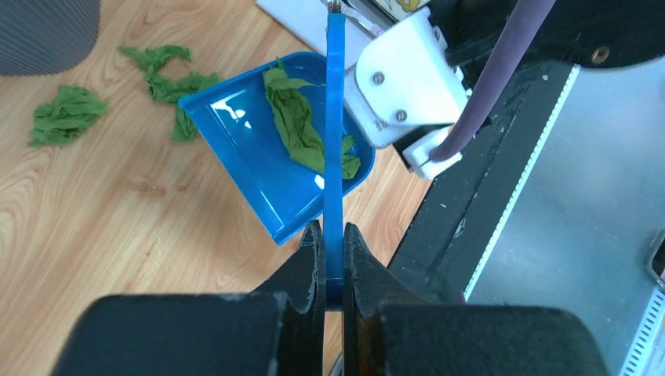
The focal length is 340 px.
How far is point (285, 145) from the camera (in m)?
0.272
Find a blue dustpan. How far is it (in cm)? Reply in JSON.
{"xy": [229, 110], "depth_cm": 26.1}
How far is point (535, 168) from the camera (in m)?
0.494
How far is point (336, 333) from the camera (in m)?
0.097
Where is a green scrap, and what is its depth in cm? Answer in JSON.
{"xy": [65, 117], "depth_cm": 32.0}
